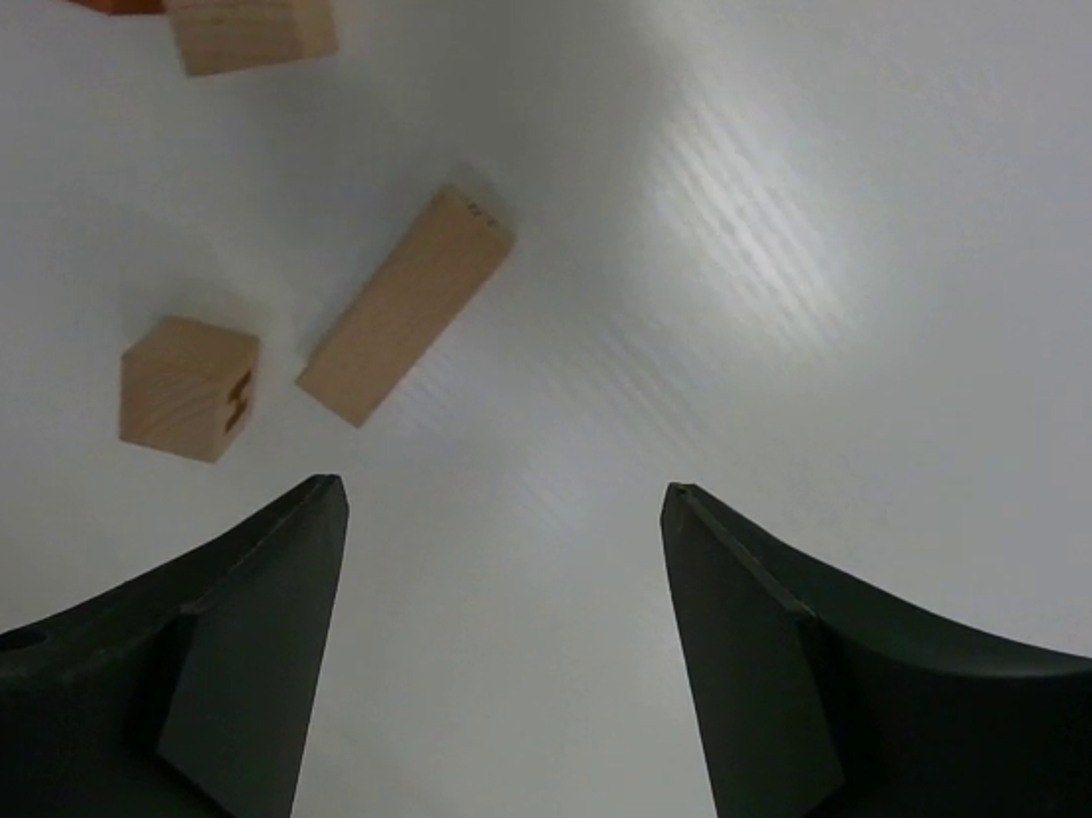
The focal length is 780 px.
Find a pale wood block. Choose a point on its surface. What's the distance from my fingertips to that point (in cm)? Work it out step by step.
Where the fingertips would meet: at (497, 498), depth ≈ 14.9 cm
Pale wood block: at (451, 251), depth ≈ 21.4 cm
Forward = object depth - fingertip depth = 21.4 - 14.9 = 6.5 cm
Right of the fingertips ≈ -1.4 cm
Down from the fingertips ≈ -5.8 cm
Total distance = sqrt(forward^2 + right^2 + down^2) = sqrt(6.5^2 + (-1.4)^2 + (-5.8)^2) = 8.8 cm
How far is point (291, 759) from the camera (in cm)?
11.4
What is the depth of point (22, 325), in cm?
24.3
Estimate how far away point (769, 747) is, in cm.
8.8
